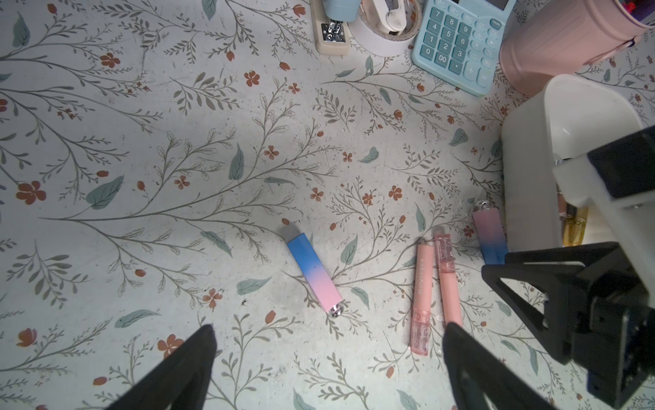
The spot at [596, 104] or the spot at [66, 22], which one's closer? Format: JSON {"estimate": "spot at [66, 22]"}
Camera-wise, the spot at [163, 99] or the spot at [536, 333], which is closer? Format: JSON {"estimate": "spot at [536, 333]"}
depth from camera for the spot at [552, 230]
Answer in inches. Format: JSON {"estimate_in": 9.0}
